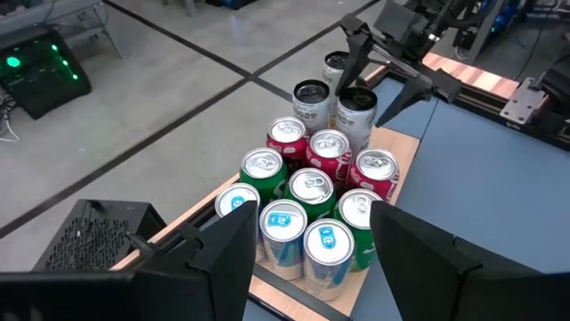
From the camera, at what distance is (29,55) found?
6.117 ft

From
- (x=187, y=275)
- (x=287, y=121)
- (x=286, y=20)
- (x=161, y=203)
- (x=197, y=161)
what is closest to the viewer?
(x=187, y=275)

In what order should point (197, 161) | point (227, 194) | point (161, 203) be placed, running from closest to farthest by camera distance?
point (227, 194) → point (161, 203) → point (197, 161)

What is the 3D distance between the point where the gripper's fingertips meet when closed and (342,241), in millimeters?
203

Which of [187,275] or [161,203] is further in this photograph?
[161,203]

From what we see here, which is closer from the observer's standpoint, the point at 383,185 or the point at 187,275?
the point at 187,275

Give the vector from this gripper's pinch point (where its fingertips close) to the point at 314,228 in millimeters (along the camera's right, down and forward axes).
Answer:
(19, 51, 197)

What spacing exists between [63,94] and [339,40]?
217.2cm

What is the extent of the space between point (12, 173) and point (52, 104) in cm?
59.9

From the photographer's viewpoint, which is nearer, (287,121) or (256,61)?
(287,121)

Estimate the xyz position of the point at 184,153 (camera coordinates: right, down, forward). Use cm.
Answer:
(-60.3, -5.2, 169.3)

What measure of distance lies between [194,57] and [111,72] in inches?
26.47

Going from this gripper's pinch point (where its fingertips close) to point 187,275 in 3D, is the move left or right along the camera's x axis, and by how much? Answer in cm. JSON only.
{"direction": "left", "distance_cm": 2.9}

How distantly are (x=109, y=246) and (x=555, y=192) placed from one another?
1.03 m

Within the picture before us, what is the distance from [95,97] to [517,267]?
2.58 metres

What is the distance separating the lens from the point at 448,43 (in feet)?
7.69

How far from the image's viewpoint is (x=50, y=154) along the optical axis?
1768 mm

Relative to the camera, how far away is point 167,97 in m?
2.05

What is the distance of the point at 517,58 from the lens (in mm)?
1937

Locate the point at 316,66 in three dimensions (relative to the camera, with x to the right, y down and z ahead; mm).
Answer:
(221, -731, 2190)

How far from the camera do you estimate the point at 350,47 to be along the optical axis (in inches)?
15.69

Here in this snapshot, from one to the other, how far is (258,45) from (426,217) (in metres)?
2.24

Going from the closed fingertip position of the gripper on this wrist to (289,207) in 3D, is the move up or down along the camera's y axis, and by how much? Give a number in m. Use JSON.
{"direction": "down", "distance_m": 0.031}

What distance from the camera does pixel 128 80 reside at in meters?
2.22

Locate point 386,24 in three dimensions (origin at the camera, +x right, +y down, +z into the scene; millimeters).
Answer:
(115, -160, 332)

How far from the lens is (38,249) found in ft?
4.50

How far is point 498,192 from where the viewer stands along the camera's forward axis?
53.7 cm
